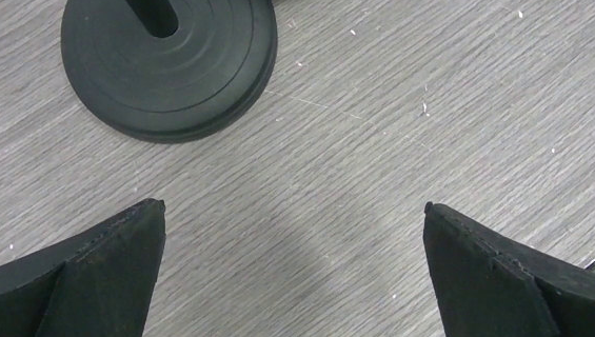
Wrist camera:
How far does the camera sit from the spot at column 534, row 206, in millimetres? Approximately 237 mm
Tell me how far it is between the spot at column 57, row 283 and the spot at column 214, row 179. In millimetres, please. Approximately 153 mm
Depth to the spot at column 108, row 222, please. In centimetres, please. Approximately 12.1 cm
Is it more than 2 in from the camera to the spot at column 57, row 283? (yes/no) Yes
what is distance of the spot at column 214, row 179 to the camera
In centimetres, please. Approximately 23.6 cm
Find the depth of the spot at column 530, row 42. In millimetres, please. Approximately 248 mm
